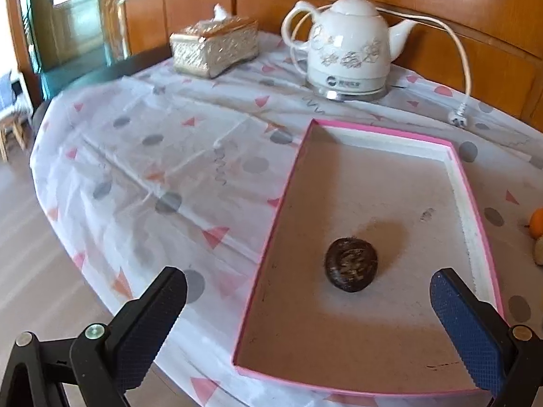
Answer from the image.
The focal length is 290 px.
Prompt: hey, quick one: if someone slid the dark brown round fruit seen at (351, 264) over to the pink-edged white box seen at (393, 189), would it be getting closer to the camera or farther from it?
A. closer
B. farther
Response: B. farther

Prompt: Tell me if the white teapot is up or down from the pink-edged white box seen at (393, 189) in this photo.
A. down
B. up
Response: B. up

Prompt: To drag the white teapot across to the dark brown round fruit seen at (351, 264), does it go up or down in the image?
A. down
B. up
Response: A. down

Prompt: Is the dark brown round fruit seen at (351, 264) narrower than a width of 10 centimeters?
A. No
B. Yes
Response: B. Yes

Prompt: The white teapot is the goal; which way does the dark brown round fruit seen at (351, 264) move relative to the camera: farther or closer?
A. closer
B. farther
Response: B. farther

